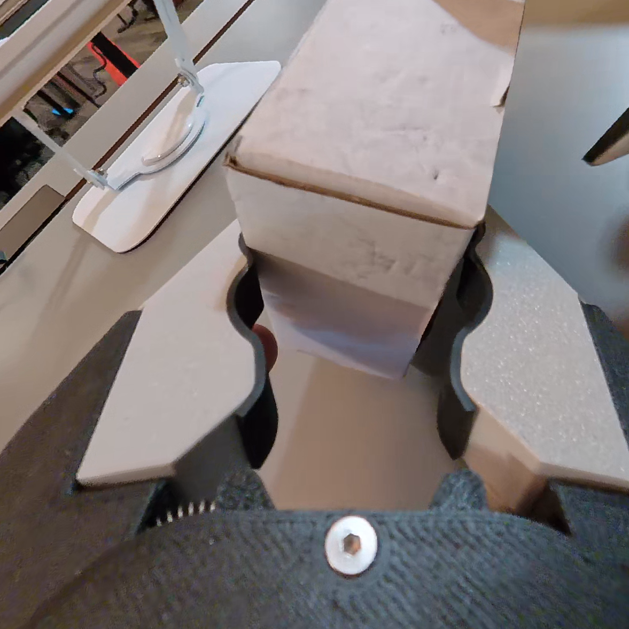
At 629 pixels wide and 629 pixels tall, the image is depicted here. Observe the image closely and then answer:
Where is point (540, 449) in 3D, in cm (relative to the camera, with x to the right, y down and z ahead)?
(3.4, 2.0, 6.5)

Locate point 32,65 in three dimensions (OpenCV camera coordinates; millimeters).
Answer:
(-166, -151, 256)

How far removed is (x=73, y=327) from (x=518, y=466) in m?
0.354

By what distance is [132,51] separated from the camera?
145.36 inches

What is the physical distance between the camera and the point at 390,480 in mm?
169

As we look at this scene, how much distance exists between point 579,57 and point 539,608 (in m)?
0.257

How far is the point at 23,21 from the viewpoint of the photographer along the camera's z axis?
25.0cm

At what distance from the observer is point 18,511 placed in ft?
0.216

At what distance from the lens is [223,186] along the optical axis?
33.3 cm

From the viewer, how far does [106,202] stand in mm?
426

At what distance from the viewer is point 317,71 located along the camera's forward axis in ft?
0.301

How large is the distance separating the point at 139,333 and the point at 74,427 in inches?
0.83

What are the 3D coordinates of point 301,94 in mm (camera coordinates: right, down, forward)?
(-2, -49, 89)

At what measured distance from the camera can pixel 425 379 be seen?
0.177 metres

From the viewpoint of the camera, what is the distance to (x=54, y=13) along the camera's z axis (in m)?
0.247
